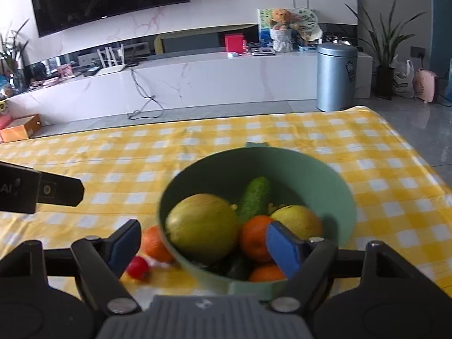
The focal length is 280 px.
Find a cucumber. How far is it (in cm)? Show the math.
Pixel: (255, 192)
Edge pixels: (240, 199), (270, 201)
Size in pixels = √((270 − 240)² + (201 − 199)²) = 30 px
True size ≈ 3.5 cm
Depth = focal length × true size / size in pixels = 280 × 3.5 / 30 = 32.7 cm
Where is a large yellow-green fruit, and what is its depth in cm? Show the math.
Pixel: (203, 227)
Edge pixels: (178, 203), (230, 251)
Size in pixels = √((230 − 178)² + (251 − 203)²) = 71 px
True size ≈ 6.2 cm
Depth = focal length × true size / size in pixels = 280 × 6.2 / 71 = 24.5 cm
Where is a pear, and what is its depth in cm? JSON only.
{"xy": [297, 220], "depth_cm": 25.7}
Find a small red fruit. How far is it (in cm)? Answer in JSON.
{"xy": [137, 268], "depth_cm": 27.6}
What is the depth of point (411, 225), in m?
0.282
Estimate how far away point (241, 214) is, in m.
0.297
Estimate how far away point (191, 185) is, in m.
0.322
